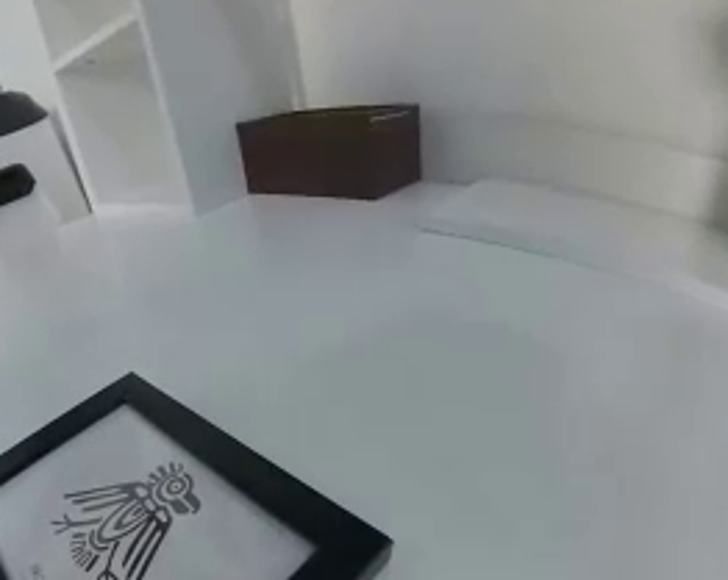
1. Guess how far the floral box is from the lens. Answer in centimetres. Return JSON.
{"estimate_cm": null}
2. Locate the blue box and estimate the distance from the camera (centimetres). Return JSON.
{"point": null, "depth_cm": null}
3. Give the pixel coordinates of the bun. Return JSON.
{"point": null}
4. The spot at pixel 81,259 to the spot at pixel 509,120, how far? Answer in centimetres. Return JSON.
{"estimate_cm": 52.8}
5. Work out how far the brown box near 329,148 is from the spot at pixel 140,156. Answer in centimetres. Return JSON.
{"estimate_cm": 40.9}
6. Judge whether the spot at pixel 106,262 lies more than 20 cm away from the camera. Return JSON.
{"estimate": true}
